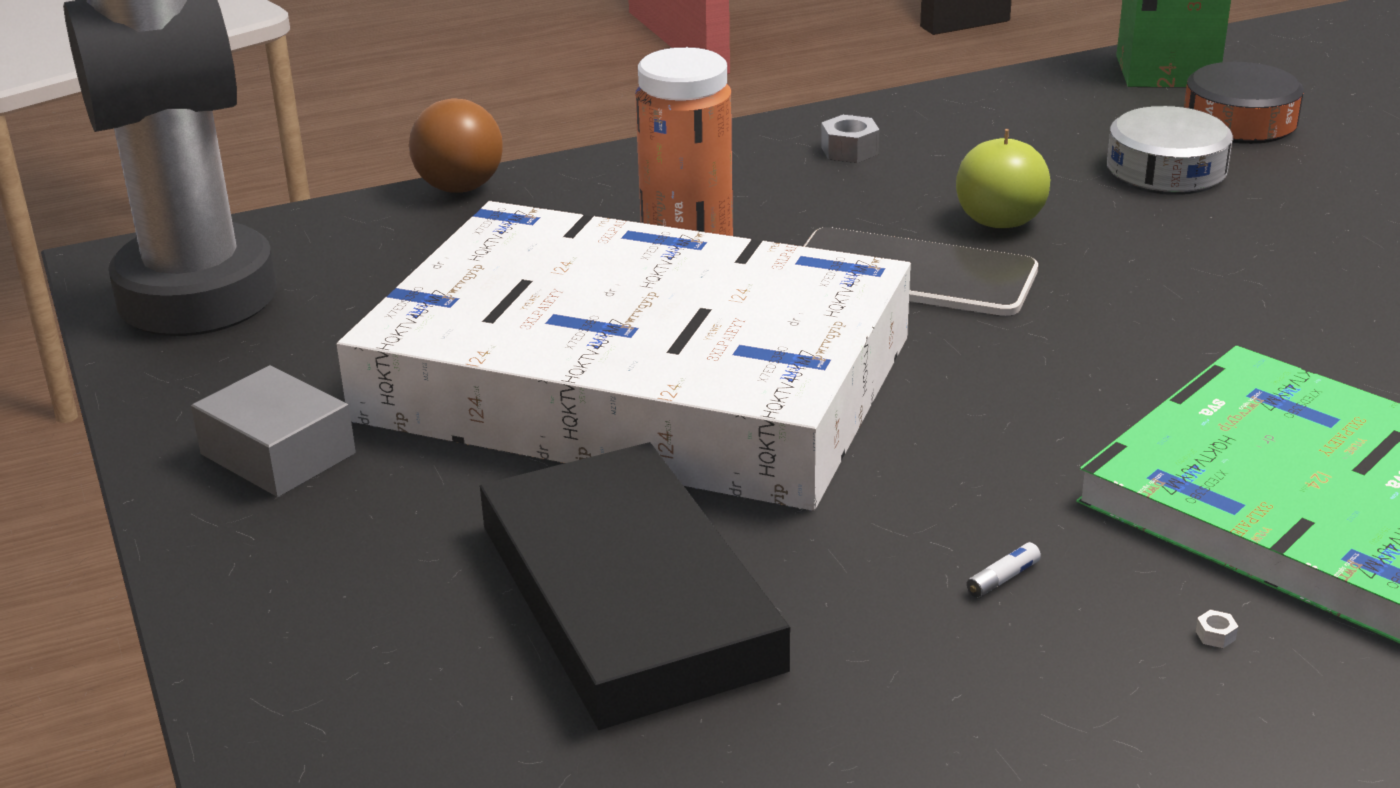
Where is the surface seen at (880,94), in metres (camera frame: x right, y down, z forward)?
(0.145, -0.240, 1.415)

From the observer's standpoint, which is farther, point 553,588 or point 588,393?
point 588,393

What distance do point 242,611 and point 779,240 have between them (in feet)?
1.580

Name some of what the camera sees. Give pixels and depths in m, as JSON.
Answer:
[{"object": "battery", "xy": [1003, 570], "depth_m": 0.866}, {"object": "box", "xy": [634, 348], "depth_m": 0.972}]

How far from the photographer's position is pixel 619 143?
4.406 ft

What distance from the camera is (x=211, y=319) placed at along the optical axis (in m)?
1.098

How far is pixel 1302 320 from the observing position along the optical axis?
1089 mm

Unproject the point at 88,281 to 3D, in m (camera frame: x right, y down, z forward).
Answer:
(-0.405, -0.075, 1.169)

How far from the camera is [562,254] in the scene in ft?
3.513

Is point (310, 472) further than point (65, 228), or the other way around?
point (65, 228)

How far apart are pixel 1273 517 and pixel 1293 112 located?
1.755 feet

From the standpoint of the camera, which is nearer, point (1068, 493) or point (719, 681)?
point (719, 681)

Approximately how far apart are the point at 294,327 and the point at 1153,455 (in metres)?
0.531

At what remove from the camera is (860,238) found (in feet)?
3.870

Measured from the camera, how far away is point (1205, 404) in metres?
0.969

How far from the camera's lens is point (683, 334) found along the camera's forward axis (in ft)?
3.229

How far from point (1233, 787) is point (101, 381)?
2.246ft

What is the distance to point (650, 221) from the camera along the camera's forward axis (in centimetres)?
116.1
